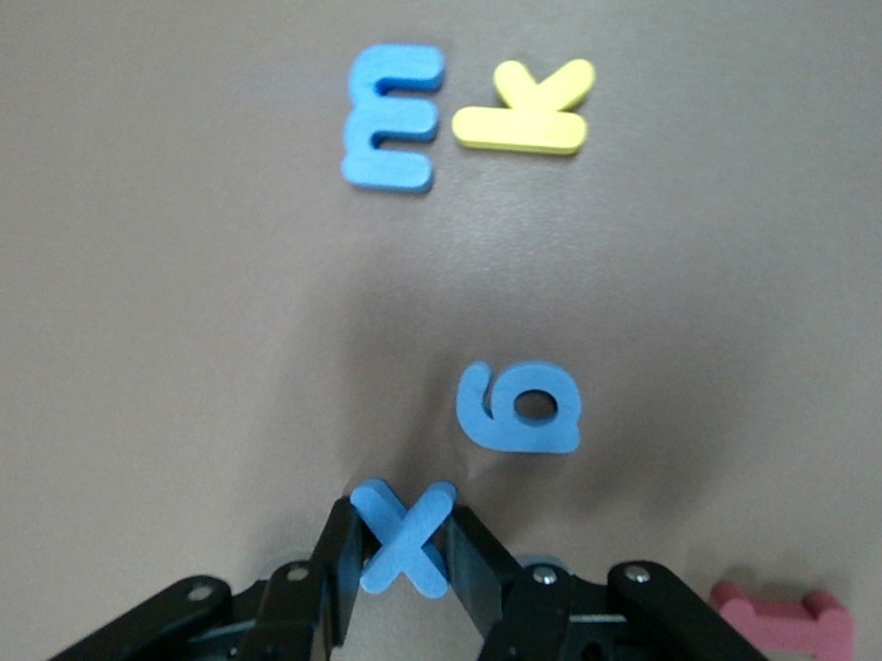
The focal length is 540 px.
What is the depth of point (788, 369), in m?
0.137
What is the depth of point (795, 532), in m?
0.139
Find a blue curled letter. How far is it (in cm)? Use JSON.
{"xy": [498, 427], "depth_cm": 14.1}
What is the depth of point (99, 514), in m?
0.165
